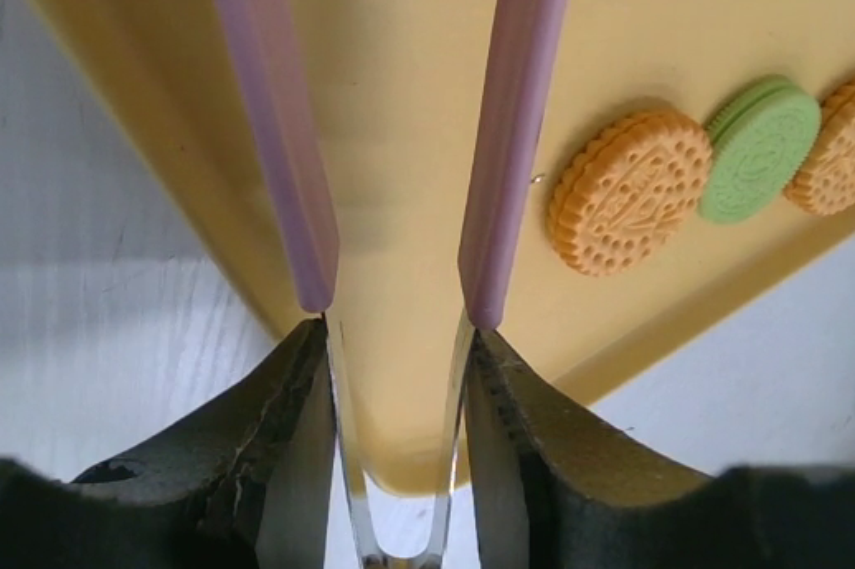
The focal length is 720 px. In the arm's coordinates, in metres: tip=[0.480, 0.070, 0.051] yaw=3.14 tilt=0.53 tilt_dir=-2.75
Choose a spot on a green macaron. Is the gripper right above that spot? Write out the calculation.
Green macaron: at (766, 124)
Spot straight below the gripper: (352, 265)
Offset right in the picture ≈ 0.122 m
Offset up in the picture ≈ 0.010 m
Picture right, in the arm's axes = (cos(yaw), sin(yaw)) = (cos(3.14), sin(3.14)) = (-1.000, 0.002)
Picture up, in the arm's axes = (-sin(yaw), cos(yaw)) = (-0.002, -1.000)
Move = offset right × picture right + offset up × picture up = 0.122 × (-1.000, 0.002) + 0.010 × (-0.002, -1.000) = (-0.122, -0.010) m
New position = tip + move = (0.480, 0.070) + (-0.122, -0.010) = (0.358, 0.060) m
Length of the move = √((-0.122)² + (-0.010)²) = 0.122 m
Lined up (within 0.02 m)? 0.122 ≥ 0.02, so no
